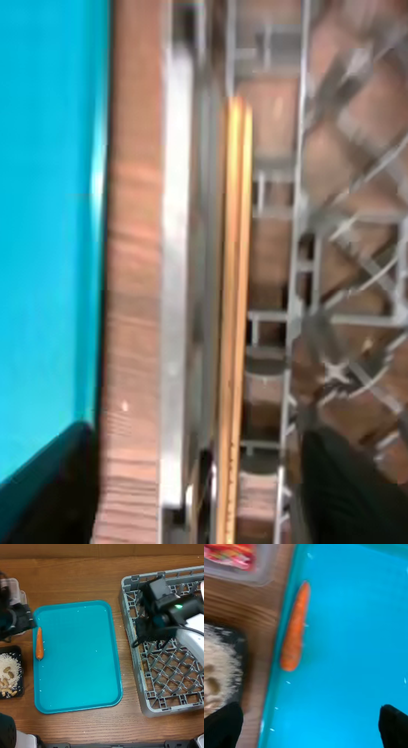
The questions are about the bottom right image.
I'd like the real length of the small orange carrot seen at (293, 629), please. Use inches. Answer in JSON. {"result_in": 5.1}
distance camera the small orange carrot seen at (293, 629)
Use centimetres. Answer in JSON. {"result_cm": 26.0}
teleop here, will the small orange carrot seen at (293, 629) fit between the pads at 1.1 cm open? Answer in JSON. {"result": false}
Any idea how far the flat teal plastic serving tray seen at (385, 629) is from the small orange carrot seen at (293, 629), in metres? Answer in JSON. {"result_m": 0.149}
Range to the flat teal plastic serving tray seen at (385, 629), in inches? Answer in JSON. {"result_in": 11.6}
